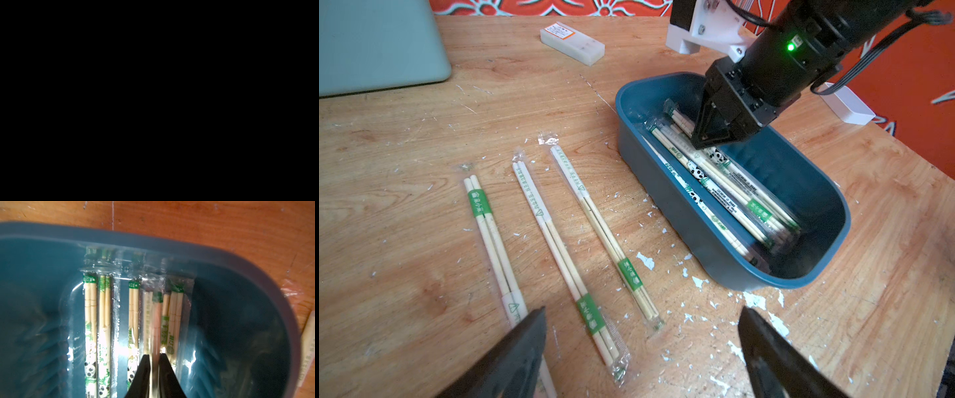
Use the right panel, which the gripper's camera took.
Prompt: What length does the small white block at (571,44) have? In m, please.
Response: That's around 0.102m.

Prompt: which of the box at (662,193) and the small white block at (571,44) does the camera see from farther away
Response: The small white block sits farther back.

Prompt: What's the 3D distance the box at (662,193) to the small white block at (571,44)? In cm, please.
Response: Looks like 30.0cm.

